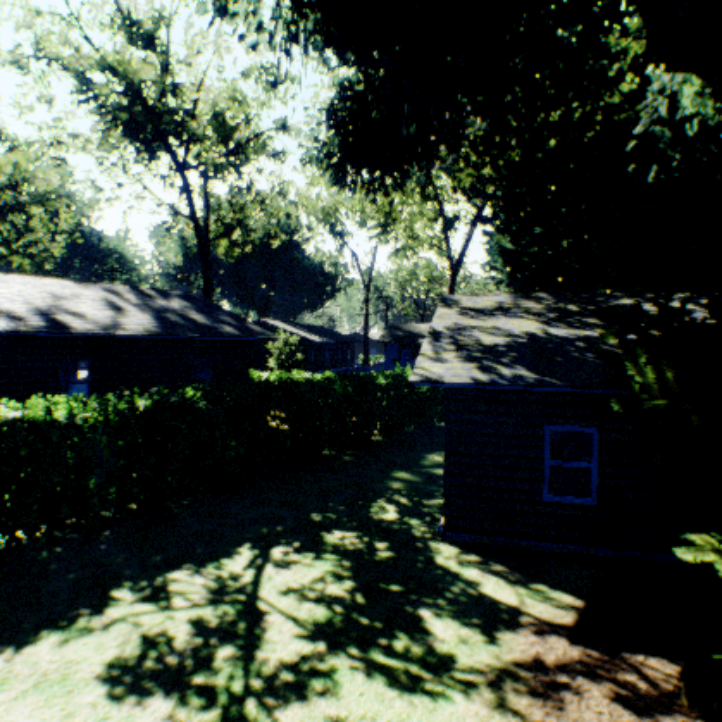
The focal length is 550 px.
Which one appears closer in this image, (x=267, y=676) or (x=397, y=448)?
(x=267, y=676)

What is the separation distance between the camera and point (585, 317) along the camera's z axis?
13991 millimetres

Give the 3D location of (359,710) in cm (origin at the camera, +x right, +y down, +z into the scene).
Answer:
(-2, 410, 652)

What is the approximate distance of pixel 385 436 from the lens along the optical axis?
23701 millimetres

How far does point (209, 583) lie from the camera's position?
981cm

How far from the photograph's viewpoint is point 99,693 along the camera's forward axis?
6.71m

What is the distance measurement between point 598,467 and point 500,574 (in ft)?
9.97

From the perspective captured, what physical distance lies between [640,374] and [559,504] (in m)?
6.31

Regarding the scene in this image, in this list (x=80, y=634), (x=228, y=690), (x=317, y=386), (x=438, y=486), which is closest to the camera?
(x=228, y=690)

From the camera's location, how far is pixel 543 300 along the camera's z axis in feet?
51.6

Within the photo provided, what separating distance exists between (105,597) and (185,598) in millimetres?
1322

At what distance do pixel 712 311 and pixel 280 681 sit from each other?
8469mm

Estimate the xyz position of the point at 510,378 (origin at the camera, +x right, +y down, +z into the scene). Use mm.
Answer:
(2906, 332, 10709)

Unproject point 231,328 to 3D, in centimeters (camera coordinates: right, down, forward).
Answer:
(-549, -140, 2340)

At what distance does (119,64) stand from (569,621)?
27995 mm

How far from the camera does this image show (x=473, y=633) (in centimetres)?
833

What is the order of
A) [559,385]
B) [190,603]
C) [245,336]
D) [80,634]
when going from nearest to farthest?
[80,634], [190,603], [559,385], [245,336]

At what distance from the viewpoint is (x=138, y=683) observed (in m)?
6.93

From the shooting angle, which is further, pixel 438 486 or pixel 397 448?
pixel 397 448

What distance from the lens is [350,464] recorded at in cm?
1965

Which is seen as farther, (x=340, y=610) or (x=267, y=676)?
(x=340, y=610)

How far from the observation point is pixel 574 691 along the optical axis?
6982 millimetres

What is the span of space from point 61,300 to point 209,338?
17.9 ft
